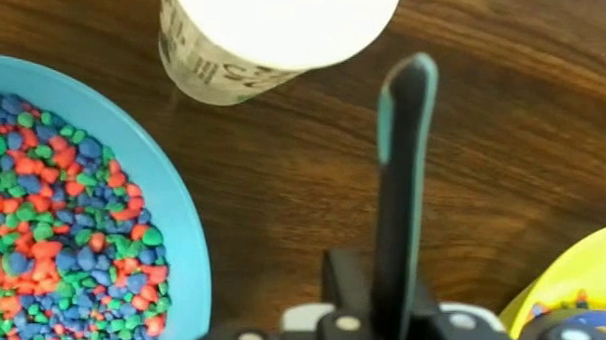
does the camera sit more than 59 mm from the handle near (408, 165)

Yes.

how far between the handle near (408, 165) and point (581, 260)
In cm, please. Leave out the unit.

24.8

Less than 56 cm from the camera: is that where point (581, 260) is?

Yes.

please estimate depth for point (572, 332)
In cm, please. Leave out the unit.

12.4

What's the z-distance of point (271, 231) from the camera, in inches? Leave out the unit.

13.3

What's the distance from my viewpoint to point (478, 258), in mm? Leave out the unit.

376

